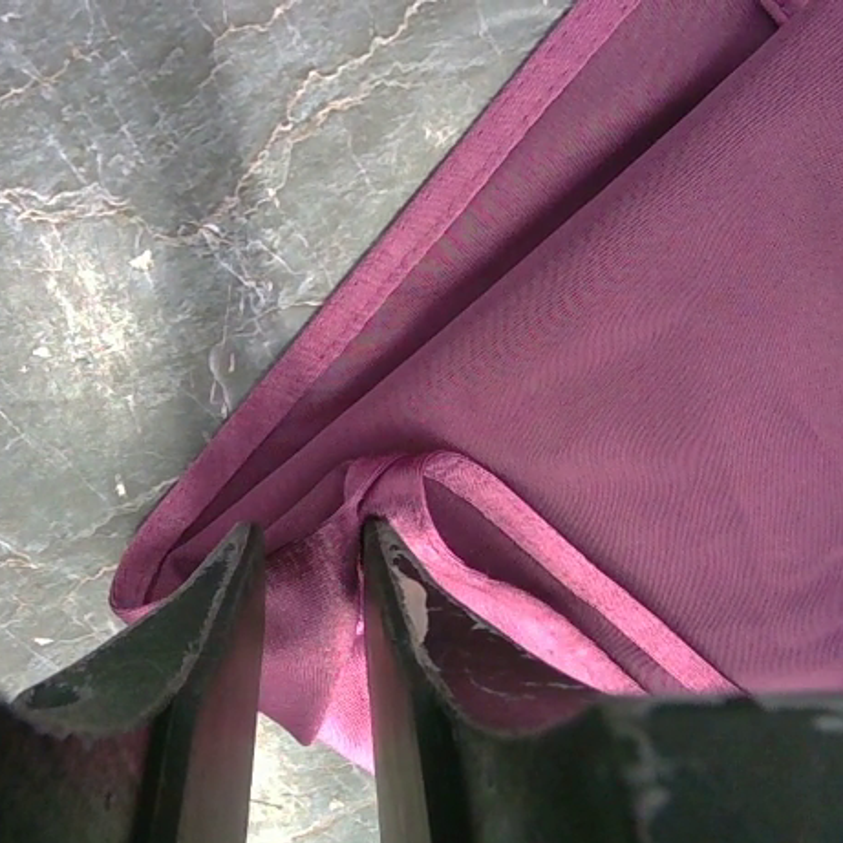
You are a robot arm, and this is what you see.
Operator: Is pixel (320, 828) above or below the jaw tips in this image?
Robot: below
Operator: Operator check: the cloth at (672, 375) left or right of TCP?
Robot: right
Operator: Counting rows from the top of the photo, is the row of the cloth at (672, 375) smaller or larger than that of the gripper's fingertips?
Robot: smaller
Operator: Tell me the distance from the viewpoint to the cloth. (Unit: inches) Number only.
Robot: 6
